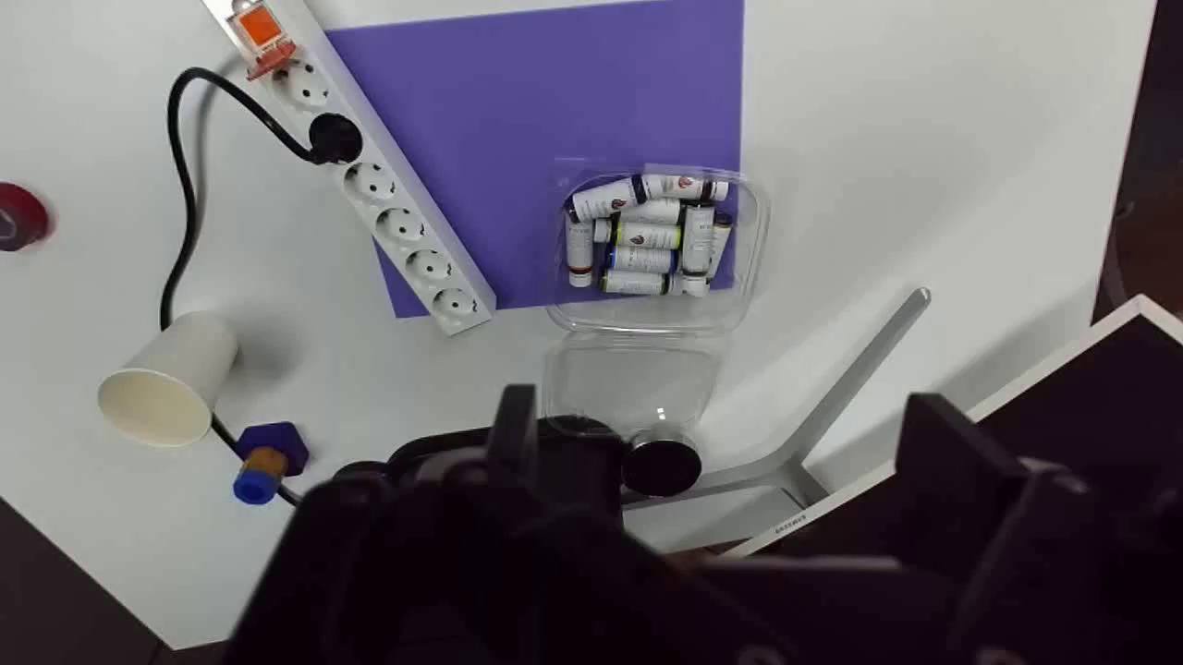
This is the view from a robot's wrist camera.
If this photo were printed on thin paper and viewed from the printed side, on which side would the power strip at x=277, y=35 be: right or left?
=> left
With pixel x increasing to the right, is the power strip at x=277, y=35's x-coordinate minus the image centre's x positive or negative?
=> negative
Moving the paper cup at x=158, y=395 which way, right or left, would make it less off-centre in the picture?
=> right
